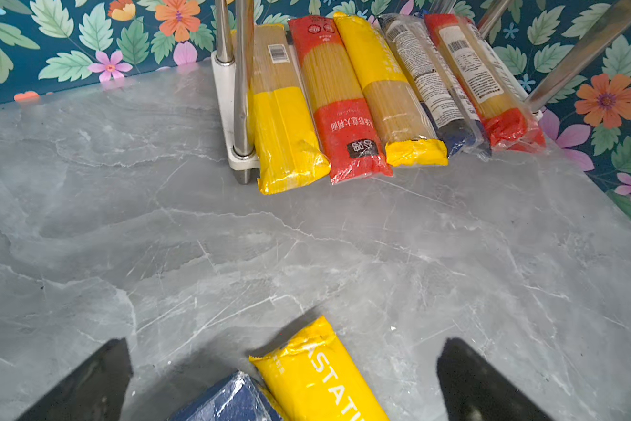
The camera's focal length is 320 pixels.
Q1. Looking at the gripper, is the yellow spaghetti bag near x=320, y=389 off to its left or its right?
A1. From what I can see, right.

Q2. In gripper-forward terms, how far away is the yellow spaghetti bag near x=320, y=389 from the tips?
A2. Around 0.128 metres to go.

